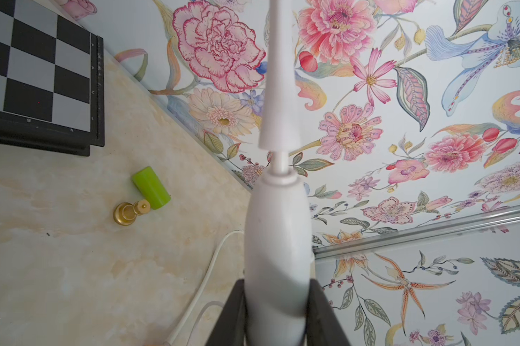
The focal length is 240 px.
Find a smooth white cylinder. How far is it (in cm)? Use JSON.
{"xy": [277, 231], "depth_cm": 6.8}
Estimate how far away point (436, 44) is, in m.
0.378
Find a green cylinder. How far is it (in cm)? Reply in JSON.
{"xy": [147, 182], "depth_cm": 34.0}
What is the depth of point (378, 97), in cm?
44.8
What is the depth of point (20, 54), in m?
0.247
